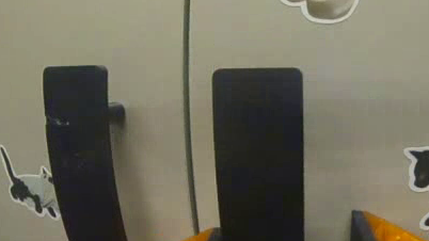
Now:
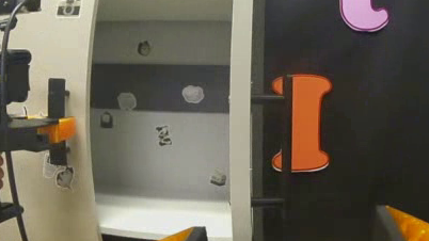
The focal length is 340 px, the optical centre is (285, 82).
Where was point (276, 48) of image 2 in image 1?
out of view
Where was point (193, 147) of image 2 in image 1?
hidden
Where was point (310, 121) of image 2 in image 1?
out of view
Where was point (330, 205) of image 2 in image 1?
out of view
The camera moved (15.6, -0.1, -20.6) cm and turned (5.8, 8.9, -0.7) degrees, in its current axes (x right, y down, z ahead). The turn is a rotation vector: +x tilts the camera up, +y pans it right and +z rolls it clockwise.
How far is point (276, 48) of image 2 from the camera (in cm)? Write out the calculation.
Match in image 1: out of view, so can't triangulate
Depth ~ 69.3 cm
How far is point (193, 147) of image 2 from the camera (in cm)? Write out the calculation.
Match in image 1: hidden, so can't triangulate
Depth ~ 52.0 cm
